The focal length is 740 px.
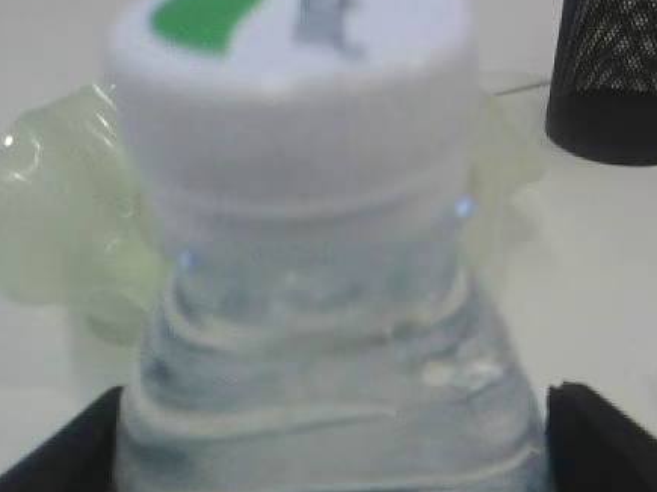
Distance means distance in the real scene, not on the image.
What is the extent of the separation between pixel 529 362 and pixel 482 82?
0.252m

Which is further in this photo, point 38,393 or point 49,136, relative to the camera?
point 49,136

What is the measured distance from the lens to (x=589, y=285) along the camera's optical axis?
0.304m

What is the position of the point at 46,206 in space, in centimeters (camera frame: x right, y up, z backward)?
(-11.2, 1.6, -29.7)

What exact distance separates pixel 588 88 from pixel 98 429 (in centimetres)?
33.0

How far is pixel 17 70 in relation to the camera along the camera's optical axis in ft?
1.695

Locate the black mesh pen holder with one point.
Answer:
[650,39]

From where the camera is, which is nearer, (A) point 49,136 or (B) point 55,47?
(A) point 49,136

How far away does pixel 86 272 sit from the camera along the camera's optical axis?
0.288 m

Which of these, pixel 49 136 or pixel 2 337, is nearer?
pixel 2 337

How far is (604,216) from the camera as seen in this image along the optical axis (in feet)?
1.133

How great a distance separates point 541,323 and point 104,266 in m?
0.177

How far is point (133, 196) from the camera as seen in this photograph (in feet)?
1.133

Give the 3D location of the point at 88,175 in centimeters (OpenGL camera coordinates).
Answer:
(-10.5, 3.1, -32.8)

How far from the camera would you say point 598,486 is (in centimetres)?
9.8

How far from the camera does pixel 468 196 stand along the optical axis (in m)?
0.318

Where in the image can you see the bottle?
(305, 206)

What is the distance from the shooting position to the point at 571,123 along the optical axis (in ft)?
1.271

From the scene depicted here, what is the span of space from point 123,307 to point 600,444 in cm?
18.3
